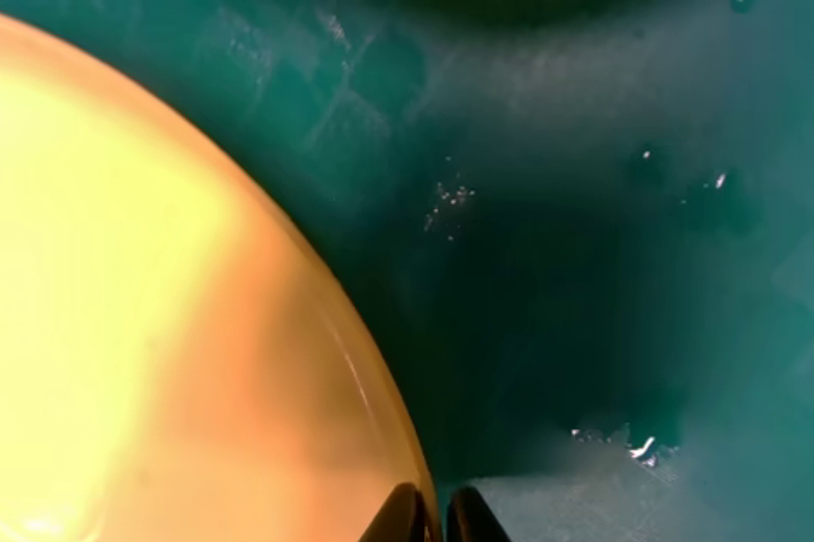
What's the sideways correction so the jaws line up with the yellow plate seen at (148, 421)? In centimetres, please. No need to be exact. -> 5 centimetres to the left
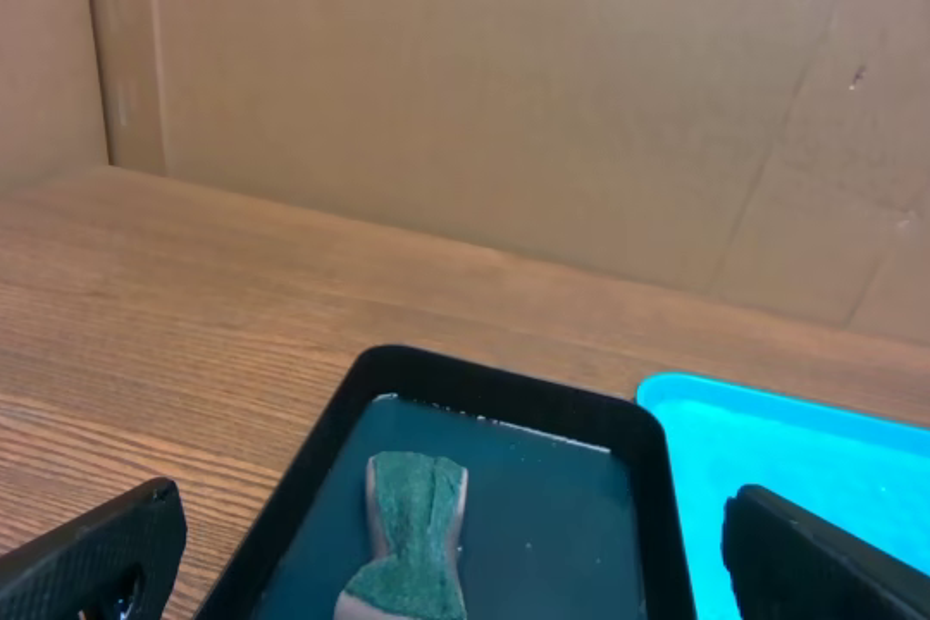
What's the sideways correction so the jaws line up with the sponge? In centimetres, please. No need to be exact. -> 2 centimetres to the left
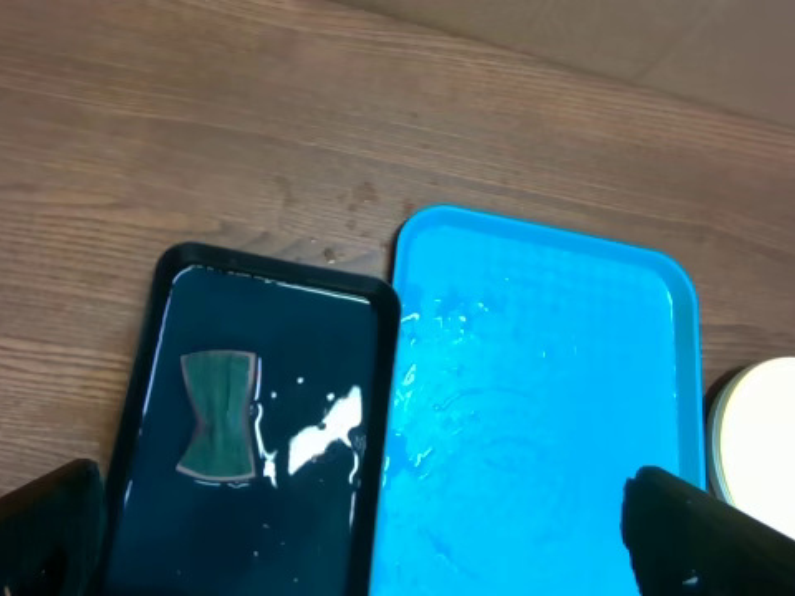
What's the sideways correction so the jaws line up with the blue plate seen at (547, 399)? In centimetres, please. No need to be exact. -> 16 centimetres to the right
